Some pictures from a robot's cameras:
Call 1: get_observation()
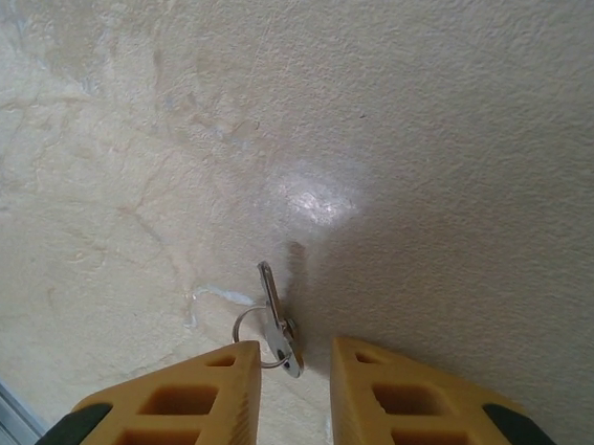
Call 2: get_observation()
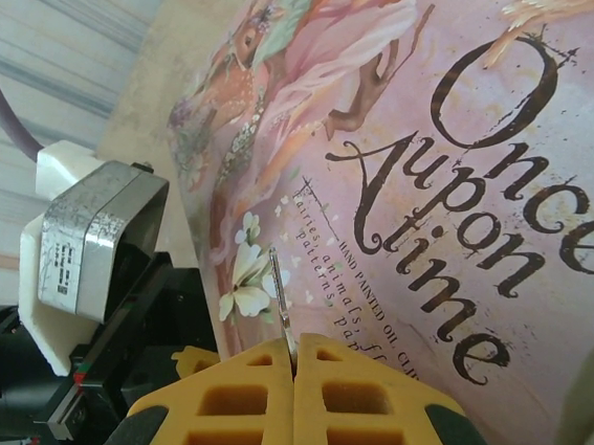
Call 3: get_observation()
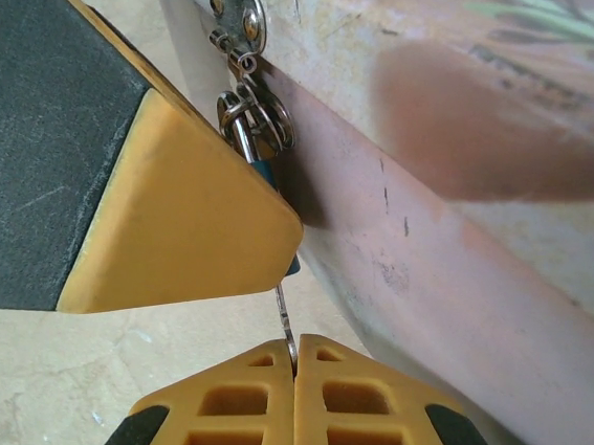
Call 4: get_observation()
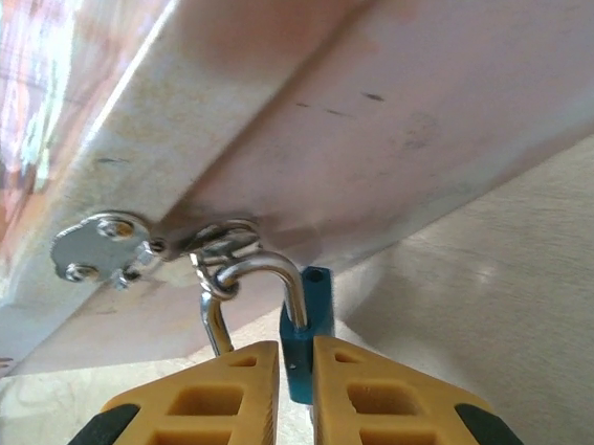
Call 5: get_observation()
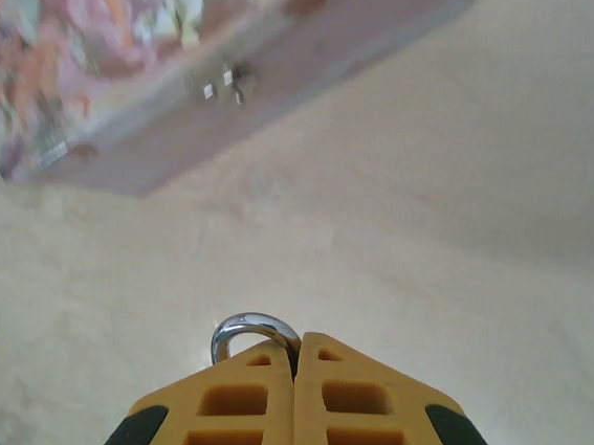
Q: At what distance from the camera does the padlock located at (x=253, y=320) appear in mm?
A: about 92 mm
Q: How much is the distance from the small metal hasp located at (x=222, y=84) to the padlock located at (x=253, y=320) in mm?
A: about 118 mm
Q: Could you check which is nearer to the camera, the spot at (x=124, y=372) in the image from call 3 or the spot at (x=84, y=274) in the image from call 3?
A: the spot at (x=84, y=274) in the image from call 3
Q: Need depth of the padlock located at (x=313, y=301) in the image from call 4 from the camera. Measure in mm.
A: about 102 mm
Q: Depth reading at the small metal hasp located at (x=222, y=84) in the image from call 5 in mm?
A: about 175 mm
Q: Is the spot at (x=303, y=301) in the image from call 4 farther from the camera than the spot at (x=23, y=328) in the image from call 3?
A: no
